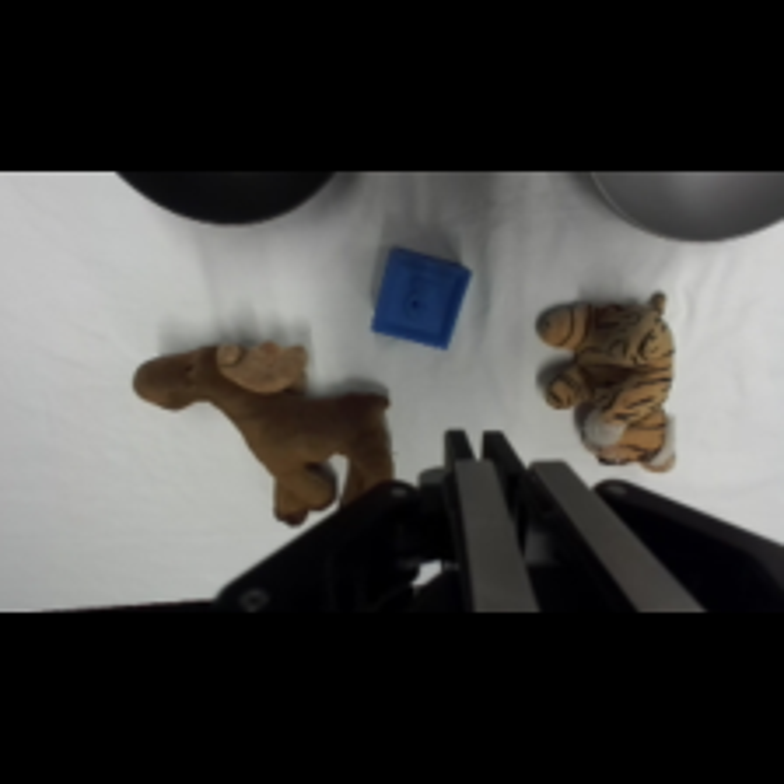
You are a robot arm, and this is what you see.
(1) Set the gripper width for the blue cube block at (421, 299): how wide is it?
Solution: The true width of the blue cube block at (421, 299) is 5.5 cm.
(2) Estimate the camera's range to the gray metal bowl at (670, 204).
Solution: From the viewpoint of this photo, the gray metal bowl at (670, 204) is 30.3 cm away.
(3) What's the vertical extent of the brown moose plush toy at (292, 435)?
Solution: In this pose, the height of the brown moose plush toy at (292, 435) is 6.0 cm.
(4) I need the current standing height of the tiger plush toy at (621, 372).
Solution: As it sits, the tiger plush toy at (621, 372) is 7.7 cm tall.
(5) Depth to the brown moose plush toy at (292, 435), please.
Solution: Seen from the camera, the brown moose plush toy at (292, 435) lies at a depth of 31.7 cm.
